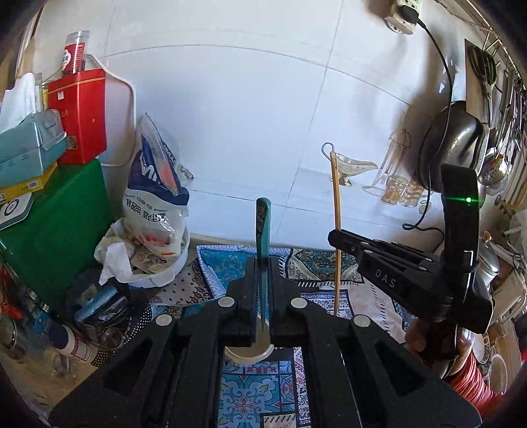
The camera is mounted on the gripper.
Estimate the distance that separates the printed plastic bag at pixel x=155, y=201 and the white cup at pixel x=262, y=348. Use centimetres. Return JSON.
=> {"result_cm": 29.1}
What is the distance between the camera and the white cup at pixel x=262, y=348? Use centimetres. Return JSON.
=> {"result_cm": 26.7}
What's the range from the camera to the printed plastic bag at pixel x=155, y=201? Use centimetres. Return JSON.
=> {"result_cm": 29.3}
